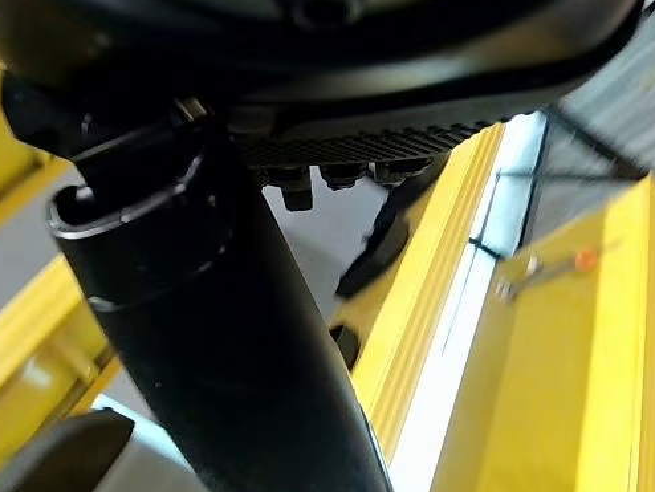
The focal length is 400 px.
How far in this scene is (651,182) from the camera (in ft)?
2.85

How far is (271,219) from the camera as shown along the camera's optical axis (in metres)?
0.07

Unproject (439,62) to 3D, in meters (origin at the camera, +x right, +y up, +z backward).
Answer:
(0.014, 0.023, -0.053)

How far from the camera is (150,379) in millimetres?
64

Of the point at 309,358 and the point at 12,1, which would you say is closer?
the point at 12,1

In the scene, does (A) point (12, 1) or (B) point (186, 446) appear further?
(B) point (186, 446)

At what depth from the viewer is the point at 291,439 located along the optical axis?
0.237ft

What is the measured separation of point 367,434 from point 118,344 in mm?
58

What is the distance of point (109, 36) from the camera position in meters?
0.05

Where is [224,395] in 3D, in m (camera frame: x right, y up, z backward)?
(-0.017, -0.025, -0.065)

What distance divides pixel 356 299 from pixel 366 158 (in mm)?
770

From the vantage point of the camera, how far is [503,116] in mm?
66

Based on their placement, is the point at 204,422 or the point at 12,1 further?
the point at 204,422

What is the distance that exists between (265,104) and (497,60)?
0.03 m

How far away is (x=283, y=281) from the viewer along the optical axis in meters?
0.07

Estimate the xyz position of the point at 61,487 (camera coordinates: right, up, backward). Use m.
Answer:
(-0.093, -0.085, -0.130)

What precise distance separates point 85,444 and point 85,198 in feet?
0.42

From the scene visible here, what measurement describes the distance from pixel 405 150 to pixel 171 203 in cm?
4.4

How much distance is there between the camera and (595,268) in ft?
2.72

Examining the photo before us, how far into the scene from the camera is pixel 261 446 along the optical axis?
71 millimetres
